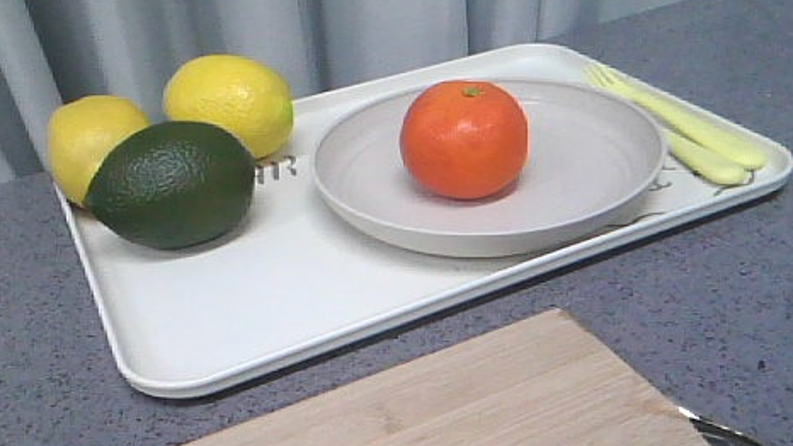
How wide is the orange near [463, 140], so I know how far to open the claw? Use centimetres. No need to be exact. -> 7 cm
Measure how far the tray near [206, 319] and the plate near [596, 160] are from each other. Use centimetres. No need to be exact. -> 26 cm
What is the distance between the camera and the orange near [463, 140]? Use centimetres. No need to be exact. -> 44 cm
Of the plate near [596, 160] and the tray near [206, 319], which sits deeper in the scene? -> the plate
